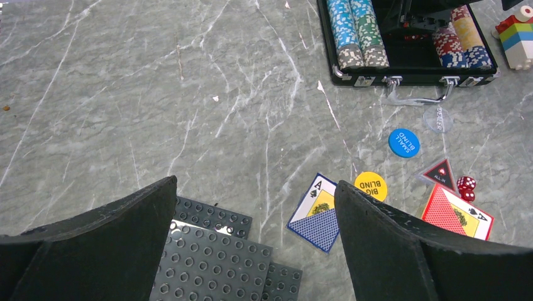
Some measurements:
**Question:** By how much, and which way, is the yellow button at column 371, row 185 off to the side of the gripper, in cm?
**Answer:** right by 16.2

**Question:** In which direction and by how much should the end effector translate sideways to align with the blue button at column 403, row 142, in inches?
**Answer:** right by 8.9

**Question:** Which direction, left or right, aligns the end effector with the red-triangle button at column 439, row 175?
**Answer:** right

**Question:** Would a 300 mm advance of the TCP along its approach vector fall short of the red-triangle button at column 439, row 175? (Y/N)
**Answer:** N

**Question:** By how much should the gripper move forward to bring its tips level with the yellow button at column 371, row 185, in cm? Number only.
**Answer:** 13.6

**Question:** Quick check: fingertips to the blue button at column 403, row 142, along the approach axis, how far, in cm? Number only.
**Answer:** 20.9

